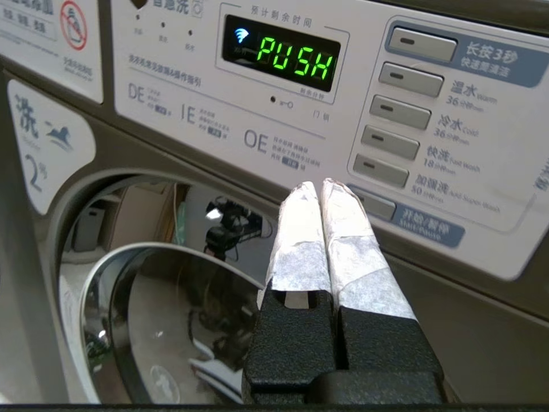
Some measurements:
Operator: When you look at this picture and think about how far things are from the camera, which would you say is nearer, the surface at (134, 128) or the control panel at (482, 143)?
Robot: The control panel at (482, 143).
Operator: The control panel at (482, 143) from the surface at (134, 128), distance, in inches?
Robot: 9.0 inches.
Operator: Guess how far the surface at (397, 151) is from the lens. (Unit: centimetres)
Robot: 18.0 centimetres.
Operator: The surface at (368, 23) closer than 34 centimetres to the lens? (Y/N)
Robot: Y.
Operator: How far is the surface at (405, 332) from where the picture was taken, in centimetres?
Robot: 7.3 centimetres.
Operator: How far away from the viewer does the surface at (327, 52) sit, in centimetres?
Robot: 17.9 centimetres.
